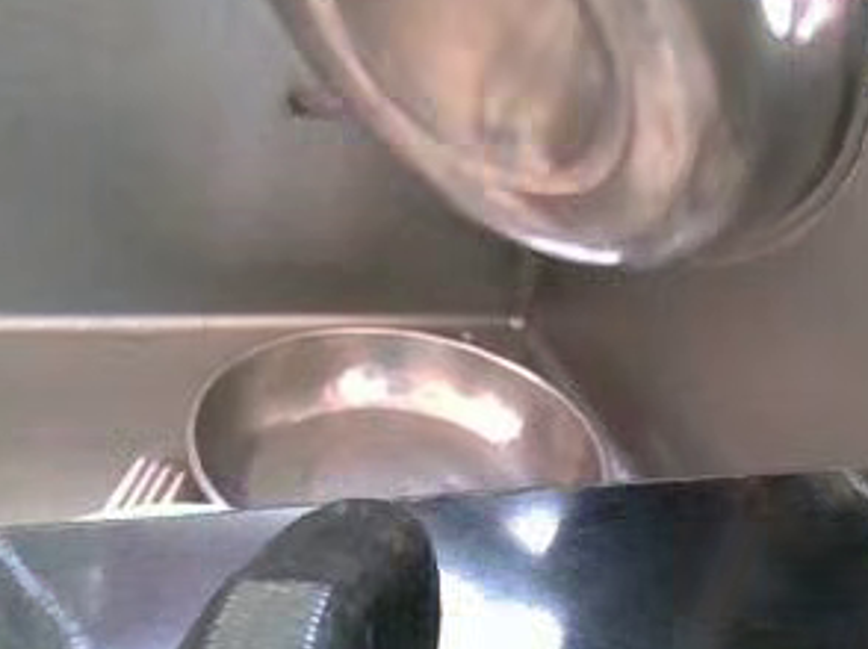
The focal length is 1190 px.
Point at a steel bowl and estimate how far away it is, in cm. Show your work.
Location: (332, 414)
Edges: (190, 425), (567, 399)
Apparent size = √((567 - 190)² + (425 - 399)²) = 378 px
Physical size ≈ 16.8 cm
Distance from the camera = focal length · physical size / apparent size = 1190 · 16.8 / 378 = 52.9 cm
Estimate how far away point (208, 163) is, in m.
0.527
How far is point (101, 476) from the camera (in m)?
0.478
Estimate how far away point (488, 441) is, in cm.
55.0
